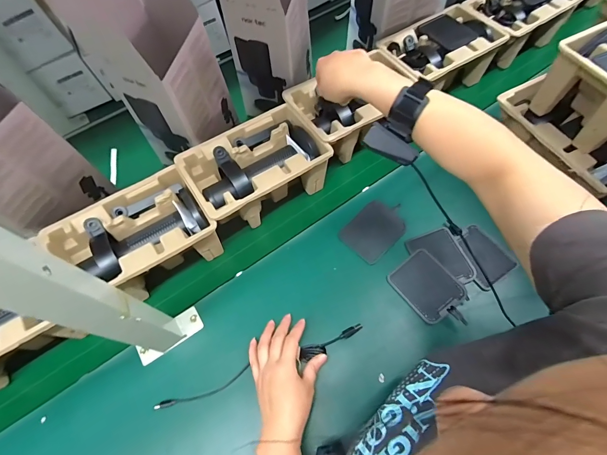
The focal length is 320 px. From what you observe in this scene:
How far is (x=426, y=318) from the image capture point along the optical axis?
1.593ft

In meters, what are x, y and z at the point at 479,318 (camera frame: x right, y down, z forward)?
(0.265, 0.137, 0.482)

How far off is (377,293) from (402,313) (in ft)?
0.159

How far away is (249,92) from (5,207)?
44.4 centimetres

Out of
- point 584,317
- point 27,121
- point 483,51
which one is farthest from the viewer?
point 483,51

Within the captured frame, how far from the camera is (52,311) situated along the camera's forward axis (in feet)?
0.894

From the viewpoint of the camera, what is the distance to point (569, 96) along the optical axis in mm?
522

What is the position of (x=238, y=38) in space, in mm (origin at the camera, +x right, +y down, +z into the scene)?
(-113, -329, 555)

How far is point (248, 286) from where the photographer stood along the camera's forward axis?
546 mm

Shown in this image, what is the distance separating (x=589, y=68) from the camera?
420 millimetres

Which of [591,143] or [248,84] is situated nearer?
[591,143]

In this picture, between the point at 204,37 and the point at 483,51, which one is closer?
the point at 204,37

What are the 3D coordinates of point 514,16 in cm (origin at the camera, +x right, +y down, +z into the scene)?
(44.1, -44.3, 67.0)

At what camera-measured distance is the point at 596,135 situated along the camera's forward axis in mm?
456

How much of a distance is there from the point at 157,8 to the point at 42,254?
17.86 inches

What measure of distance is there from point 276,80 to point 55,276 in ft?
1.645

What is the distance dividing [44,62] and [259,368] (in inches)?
27.47

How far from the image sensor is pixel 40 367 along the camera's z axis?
522 mm

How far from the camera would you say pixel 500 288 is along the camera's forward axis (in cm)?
49.0

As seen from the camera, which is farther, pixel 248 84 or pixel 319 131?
pixel 248 84

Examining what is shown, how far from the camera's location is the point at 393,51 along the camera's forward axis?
622 mm

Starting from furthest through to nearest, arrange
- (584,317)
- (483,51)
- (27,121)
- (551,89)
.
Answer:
(483,51) > (551,89) > (27,121) > (584,317)

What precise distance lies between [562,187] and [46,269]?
474 mm
